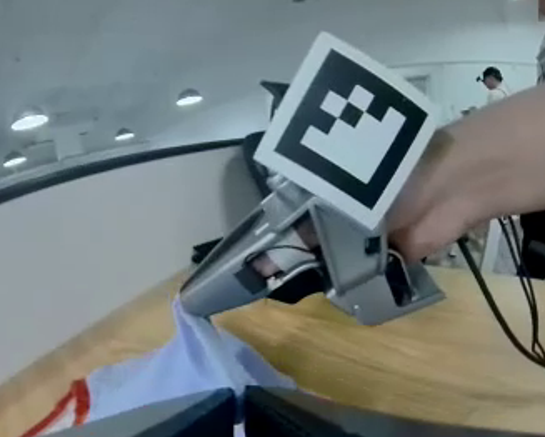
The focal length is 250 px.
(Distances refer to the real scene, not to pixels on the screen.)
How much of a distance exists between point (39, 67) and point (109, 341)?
193.51 inches

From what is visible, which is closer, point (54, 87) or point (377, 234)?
point (377, 234)

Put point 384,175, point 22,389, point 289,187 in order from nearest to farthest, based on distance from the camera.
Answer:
1. point 384,175
2. point 289,187
3. point 22,389

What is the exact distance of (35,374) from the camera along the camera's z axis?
21.1cm

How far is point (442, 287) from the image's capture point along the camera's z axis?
1.078 feet

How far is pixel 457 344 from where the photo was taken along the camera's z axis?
0.743 feet

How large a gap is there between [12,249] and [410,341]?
518mm

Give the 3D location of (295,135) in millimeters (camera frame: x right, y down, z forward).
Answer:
(10, -33, 103)

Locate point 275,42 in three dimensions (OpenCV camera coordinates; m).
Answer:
(0.148, -3.345, 4.481)

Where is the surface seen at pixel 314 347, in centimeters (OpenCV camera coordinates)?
(5.0, 14.0, 25.4)

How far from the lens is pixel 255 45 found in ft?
15.054

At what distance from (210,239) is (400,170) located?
1.712ft

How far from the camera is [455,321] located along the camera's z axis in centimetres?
26.1

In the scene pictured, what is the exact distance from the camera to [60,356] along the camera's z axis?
9.87 inches

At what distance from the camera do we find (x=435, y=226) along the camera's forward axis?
13.9 centimetres

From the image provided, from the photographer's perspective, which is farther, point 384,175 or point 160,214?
point 160,214

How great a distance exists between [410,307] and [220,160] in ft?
1.792

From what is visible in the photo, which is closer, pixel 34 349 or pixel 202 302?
pixel 202 302

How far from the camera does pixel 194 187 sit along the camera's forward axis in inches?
21.25

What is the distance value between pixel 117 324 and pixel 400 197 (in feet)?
1.333

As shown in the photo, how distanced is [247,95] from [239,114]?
1.559ft

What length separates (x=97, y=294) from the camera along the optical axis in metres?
0.343

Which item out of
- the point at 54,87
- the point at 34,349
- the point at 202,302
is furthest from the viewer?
the point at 54,87
